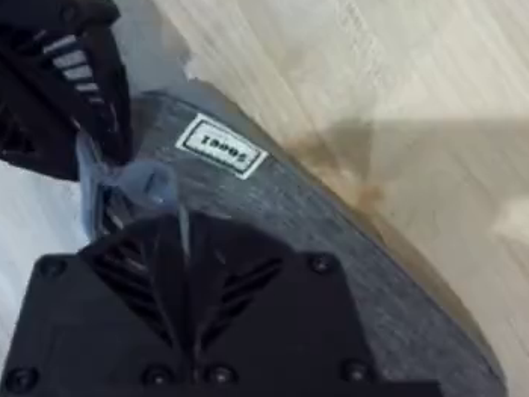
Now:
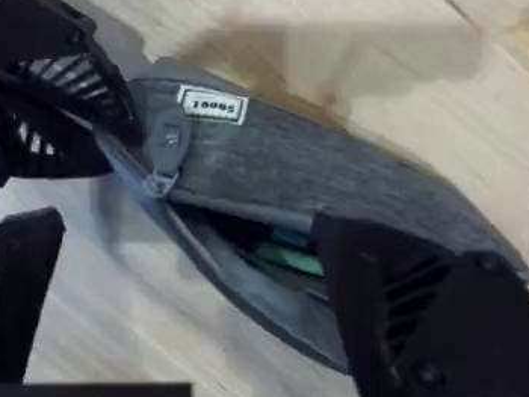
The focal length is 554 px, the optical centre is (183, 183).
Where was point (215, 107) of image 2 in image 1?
[224, 150]
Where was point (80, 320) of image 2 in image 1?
hidden
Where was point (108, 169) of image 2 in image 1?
[75, 177]
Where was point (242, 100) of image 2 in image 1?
[260, 153]
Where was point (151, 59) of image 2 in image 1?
[189, 78]
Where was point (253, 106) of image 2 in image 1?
[269, 163]
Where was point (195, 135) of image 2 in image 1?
[188, 172]
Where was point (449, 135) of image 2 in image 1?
[507, 288]
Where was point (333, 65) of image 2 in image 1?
[390, 154]
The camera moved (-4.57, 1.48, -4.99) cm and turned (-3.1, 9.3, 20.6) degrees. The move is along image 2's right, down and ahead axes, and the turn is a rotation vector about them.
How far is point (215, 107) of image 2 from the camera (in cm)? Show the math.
Same point in image 1: (224, 150)
Lens distortion: small
Without the rotation = (224, 150) rotated by (3.1, -9.3, -20.6) degrees = (116, 124)
Disparity in x = 116 − 215 = -99 px
Pixels from centre = 116 − 183 = -67 px
Depth = (focal length × move right − pixels from centre × move ahead) ÷ disparity = (554 × (-4.57) − (-67) × (-4.99)) ÷ (-99) = (-2531.78 − 334.33) ÷ (-99) = -2866.11 ÷ (-99) = 29.0 cm
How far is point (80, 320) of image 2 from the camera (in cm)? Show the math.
Same point in image 1: hidden, so can't triangulate
Estimated depth ≈ 37.6 cm
